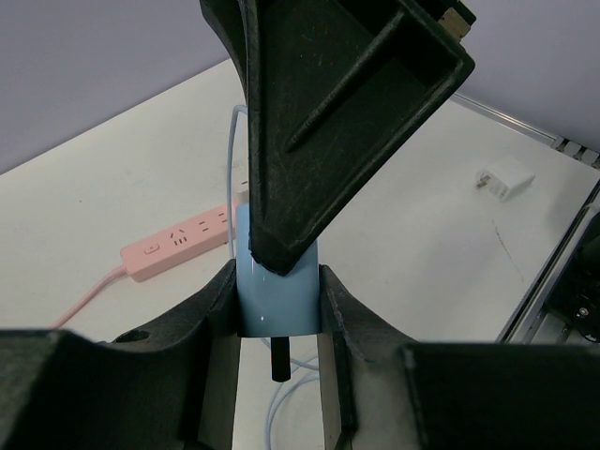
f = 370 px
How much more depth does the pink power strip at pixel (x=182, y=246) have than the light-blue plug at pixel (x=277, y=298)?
368 mm.
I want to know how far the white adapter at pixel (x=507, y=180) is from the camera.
531 mm.
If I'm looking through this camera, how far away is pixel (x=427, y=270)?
479 mm.
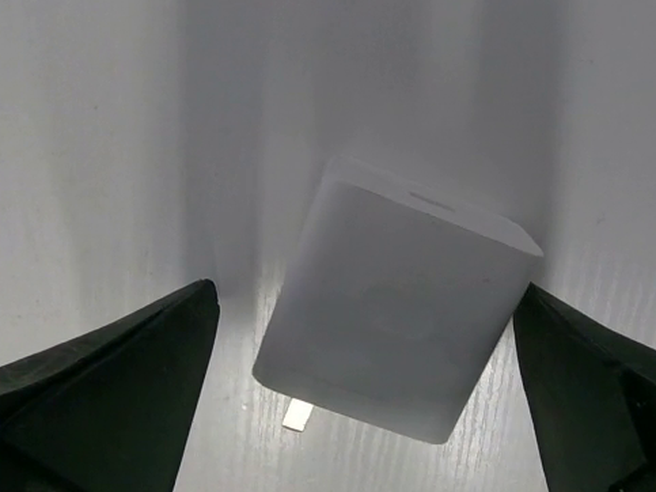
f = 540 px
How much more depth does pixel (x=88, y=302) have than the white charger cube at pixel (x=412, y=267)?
45 mm.
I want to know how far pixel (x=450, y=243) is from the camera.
118 mm.
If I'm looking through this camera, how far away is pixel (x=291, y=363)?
133 mm.
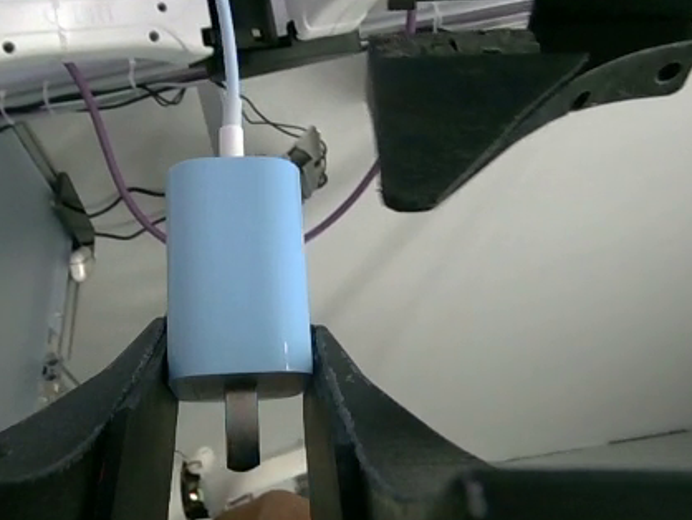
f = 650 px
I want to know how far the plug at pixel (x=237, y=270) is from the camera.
116 mm.
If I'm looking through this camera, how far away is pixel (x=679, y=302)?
1695 mm.
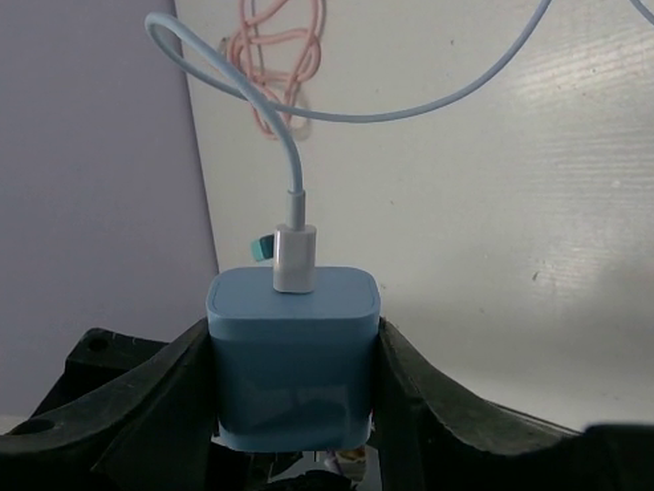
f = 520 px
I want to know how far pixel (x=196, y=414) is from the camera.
113 mm.
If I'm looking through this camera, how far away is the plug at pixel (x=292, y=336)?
122 mm.
